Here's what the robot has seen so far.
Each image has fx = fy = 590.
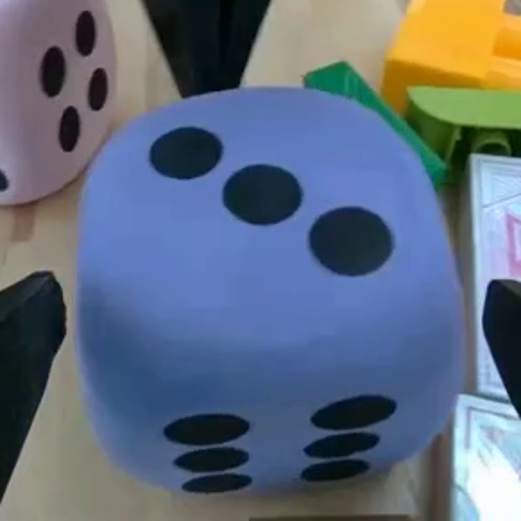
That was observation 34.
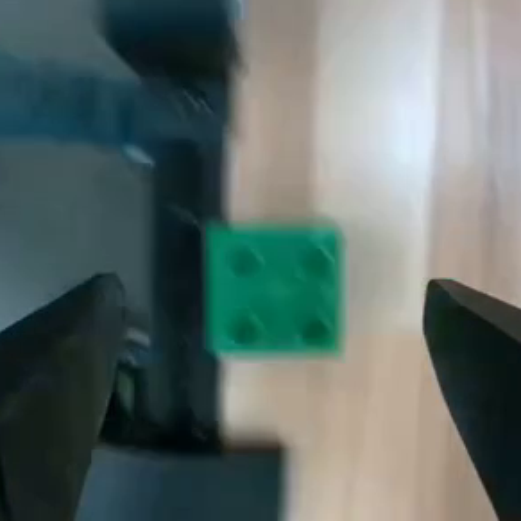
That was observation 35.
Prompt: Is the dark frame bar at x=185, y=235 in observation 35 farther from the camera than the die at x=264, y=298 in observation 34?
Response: Yes.

